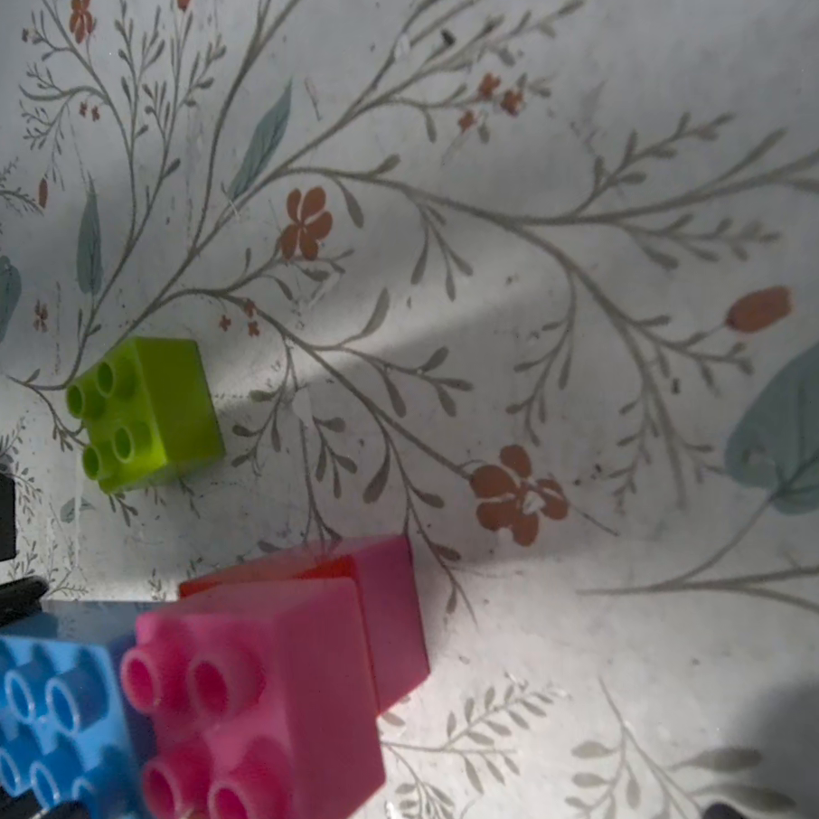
camera-relative depth of the pink brick seen at x=247, y=667 versus the lime green brick seen at x=138, y=400: farther or closer?

Closer

Does the lime green brick seen at x=138, y=400 need moving right or left to be centred horizontally in the frame?

Right

In terms of width, is the lime green brick seen at x=138, y=400 smaller than 60 millimeters? Yes or no?

Yes

If the robot picked up the pink brick seen at x=247, y=667 and carried it over to the lime green brick seen at x=138, y=400, would it move up or down in the image?

Up

